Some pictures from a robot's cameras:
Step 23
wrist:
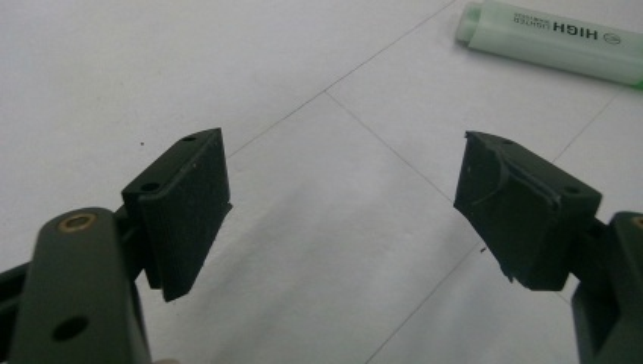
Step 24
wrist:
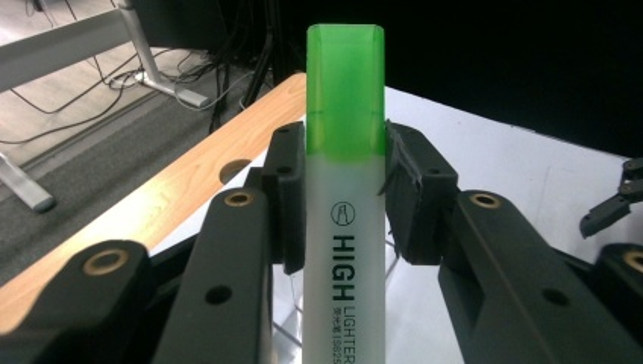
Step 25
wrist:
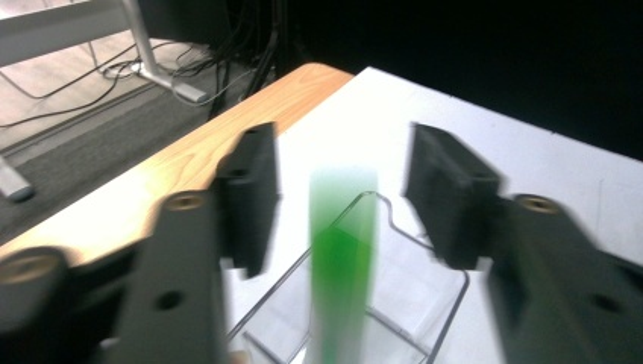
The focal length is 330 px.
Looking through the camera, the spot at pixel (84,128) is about 133.3 cm away.
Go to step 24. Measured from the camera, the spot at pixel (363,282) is 9.7 cm away.
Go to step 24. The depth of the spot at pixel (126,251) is 6.4 cm.
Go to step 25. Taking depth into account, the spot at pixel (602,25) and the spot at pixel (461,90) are 32.3 cm apart.
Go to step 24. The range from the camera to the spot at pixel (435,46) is 95.5 cm.
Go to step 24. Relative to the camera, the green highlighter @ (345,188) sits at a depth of 9.8 cm.
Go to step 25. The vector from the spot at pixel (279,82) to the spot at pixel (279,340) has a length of 36.2 cm.
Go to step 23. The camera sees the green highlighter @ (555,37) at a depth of 14.8 cm.
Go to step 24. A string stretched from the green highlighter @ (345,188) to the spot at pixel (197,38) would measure 189.8 cm.
